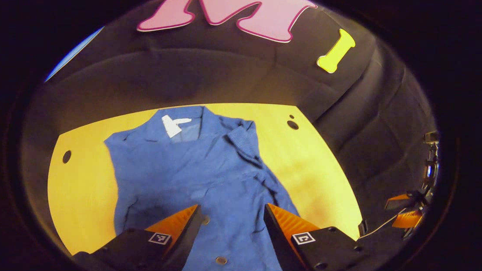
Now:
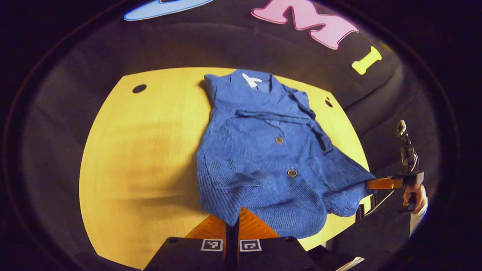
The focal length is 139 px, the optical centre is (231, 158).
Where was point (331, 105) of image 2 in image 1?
[296, 126]
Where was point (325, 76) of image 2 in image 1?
[282, 87]
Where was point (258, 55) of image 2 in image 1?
[179, 85]
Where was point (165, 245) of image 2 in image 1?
on the gripper
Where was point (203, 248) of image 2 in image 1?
on the gripper
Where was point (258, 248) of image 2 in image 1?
on the gripper
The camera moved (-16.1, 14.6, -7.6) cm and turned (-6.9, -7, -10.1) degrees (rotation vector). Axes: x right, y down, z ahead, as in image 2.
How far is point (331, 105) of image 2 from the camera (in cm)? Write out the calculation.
In image 1: (296, 126)
Lens distortion: too large to triangulate
Estimated depth: about 50.9 cm
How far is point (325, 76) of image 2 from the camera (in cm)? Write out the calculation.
In image 1: (282, 87)
Lens distortion: too large to triangulate
Estimated depth: about 43.9 cm
